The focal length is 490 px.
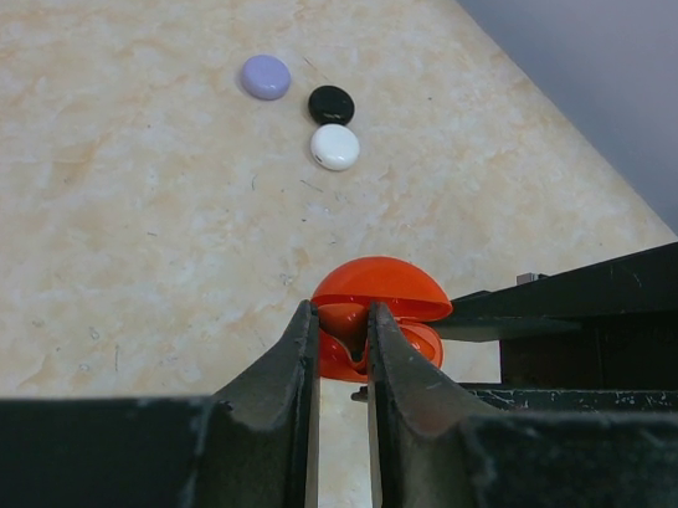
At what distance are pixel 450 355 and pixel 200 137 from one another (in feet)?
1.005

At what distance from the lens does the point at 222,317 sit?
1.284ft

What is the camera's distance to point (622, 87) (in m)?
0.608

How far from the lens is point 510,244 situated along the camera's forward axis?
511mm

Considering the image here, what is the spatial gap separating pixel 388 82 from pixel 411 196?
0.153m

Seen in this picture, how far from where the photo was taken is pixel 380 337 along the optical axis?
11.3 centimetres

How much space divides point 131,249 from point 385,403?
0.359 m

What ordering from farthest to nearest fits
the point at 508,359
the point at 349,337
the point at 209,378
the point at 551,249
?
the point at 551,249 → the point at 209,378 → the point at 508,359 → the point at 349,337

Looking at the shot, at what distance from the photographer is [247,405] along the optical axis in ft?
0.248

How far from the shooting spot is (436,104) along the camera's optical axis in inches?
22.32

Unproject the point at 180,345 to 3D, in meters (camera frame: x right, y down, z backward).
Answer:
(-0.122, 0.071, -0.373)

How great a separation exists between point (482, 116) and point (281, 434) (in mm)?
588

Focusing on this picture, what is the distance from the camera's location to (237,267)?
0.413 m

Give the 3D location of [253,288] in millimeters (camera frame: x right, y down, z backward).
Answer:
(-71, 29, -409)

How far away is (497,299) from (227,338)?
10.38 inches

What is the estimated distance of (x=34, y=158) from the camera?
40.1 cm

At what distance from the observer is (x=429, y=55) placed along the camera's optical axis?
0.602 m

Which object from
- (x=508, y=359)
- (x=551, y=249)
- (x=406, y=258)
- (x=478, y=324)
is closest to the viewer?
(x=478, y=324)

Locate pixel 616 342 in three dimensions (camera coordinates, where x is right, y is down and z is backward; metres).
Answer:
(0.100, 0.032, -0.173)

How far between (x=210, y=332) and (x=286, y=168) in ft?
0.574

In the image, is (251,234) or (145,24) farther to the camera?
(145,24)

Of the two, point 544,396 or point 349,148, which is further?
point 349,148

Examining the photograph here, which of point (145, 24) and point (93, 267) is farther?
point (145, 24)
